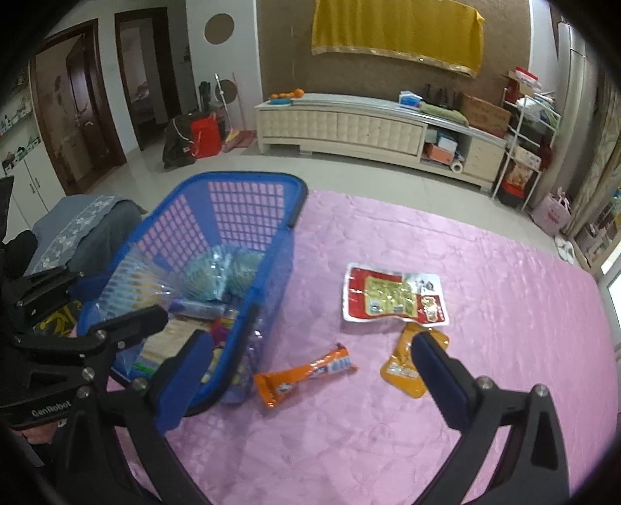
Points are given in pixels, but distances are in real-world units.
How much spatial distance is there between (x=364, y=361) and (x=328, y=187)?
111.3 centimetres

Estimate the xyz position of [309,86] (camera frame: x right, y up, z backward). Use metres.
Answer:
(-0.014, 1.305, -1.383)

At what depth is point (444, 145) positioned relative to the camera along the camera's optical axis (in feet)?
3.83

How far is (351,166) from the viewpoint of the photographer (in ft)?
4.54

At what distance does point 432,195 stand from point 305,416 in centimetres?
132.6

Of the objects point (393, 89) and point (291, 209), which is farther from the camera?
point (393, 89)

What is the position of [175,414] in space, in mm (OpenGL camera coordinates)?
(-49, -53, -62)

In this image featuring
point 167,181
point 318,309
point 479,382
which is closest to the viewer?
point 479,382

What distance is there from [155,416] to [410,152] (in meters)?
1.58

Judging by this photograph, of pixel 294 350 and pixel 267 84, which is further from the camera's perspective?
pixel 267 84

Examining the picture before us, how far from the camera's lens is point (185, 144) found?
1407 millimetres

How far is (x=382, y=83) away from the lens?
122.8 centimetres

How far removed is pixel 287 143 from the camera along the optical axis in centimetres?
145.8

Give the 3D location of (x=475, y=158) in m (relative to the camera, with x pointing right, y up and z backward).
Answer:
(1.035, 0.667, -1.128)

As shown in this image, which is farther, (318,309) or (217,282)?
(318,309)

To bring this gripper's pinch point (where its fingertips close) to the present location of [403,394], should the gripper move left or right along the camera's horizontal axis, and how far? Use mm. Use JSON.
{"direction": "right", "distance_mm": 96}

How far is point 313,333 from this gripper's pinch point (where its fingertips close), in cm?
14.4

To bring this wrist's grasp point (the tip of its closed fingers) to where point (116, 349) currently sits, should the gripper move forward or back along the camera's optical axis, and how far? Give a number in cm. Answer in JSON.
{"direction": "back", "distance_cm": 4.4}

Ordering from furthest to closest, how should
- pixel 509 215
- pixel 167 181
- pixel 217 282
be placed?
pixel 167 181 > pixel 509 215 > pixel 217 282

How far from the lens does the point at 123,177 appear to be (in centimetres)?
158.4

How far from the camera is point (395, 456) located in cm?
16.8

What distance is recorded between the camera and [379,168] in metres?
1.37

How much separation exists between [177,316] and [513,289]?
19.56 inches

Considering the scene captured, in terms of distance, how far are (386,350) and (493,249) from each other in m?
0.29

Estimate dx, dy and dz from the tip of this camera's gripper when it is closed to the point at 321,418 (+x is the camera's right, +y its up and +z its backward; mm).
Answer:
(9, -118, -72)

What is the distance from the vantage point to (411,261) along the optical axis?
333mm

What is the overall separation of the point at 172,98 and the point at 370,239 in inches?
137.65
